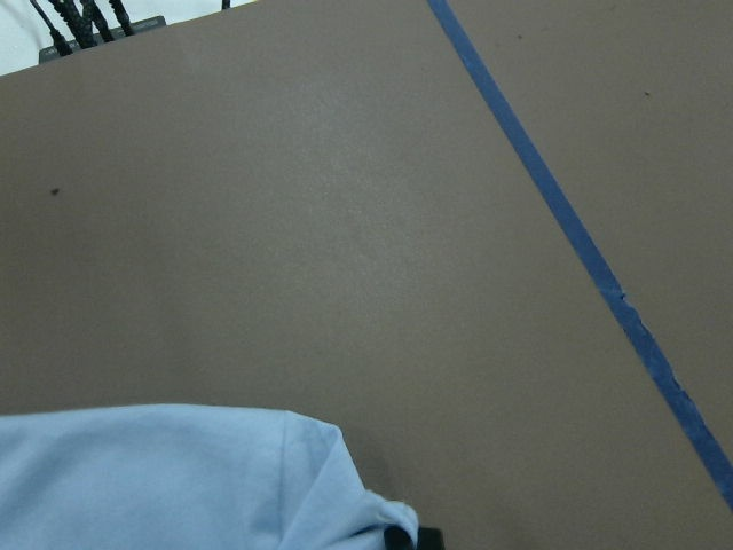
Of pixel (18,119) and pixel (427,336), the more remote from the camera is pixel (18,119).
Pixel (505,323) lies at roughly 22.8 centimetres from the camera.
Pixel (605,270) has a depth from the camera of 23.8 centimetres.
